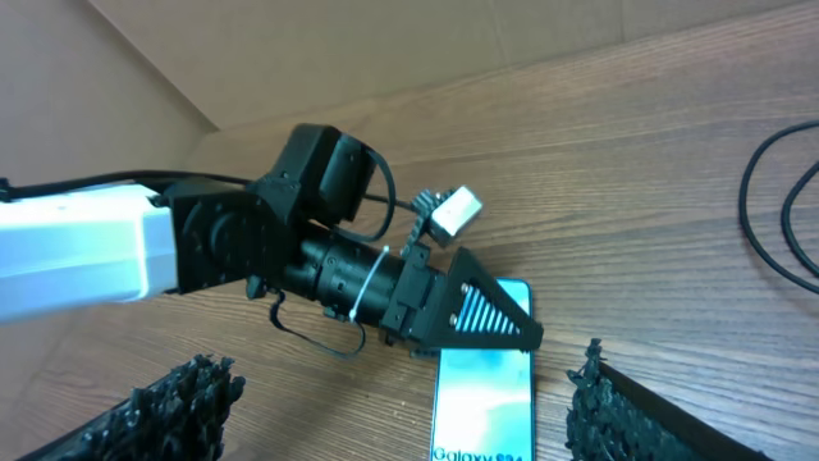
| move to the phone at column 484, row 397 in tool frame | Right 0.058 m, down 0.173 m and forward 0.159 m |
